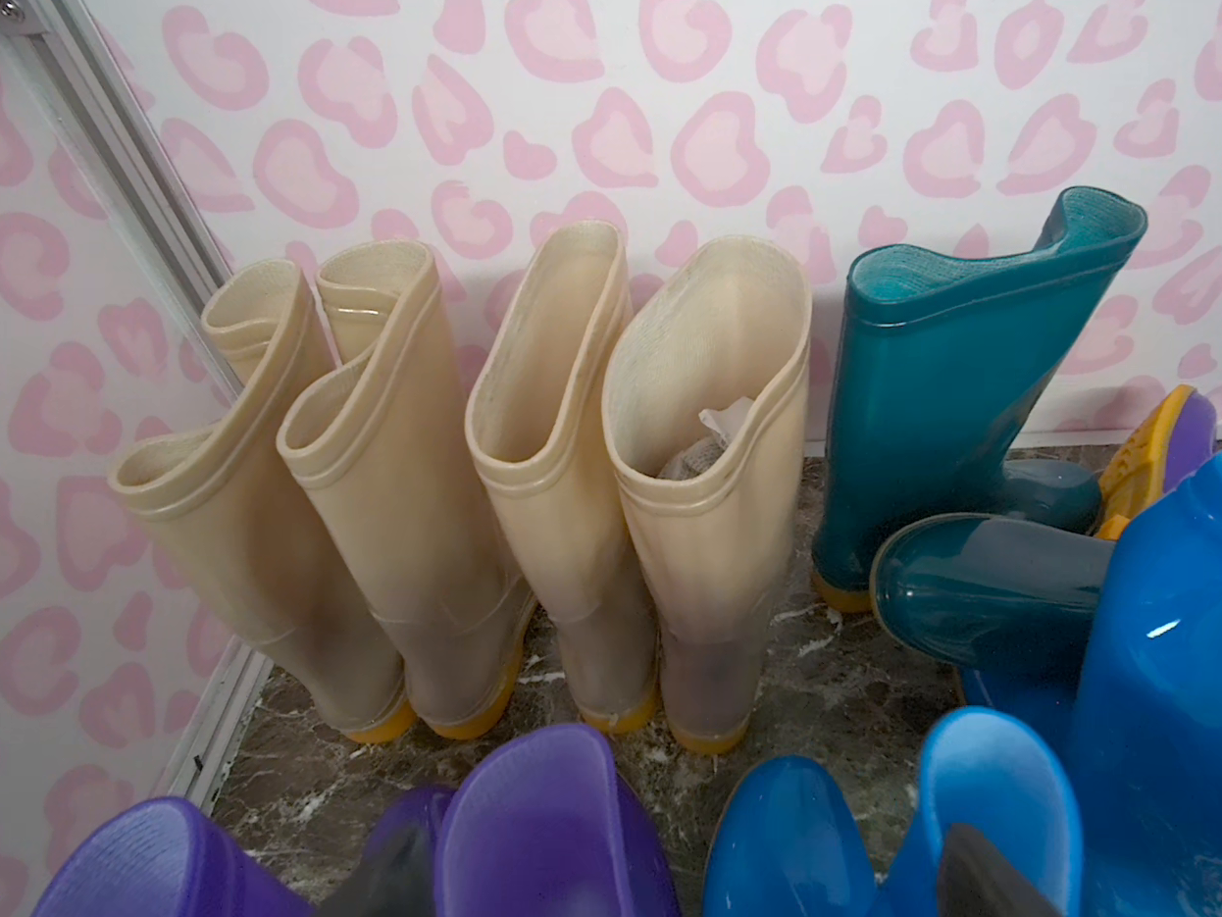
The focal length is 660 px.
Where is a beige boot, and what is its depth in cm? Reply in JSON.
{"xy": [711, 344], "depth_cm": 35.3}
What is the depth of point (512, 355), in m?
0.279
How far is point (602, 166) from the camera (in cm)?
47.1
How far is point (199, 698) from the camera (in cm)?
52.5
